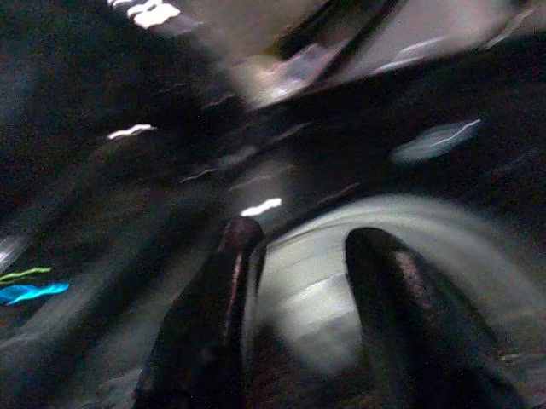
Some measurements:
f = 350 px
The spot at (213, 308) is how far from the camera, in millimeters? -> Estimated at 66 millimeters.
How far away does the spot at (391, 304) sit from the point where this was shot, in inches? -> About 2.7 inches from the camera.
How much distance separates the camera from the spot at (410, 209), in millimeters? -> It's about 383 millimeters away.
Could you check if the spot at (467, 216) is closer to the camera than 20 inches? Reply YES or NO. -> YES
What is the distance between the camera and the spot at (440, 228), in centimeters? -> Roughly 36.3 centimeters.
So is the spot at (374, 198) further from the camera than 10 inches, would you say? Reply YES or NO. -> YES
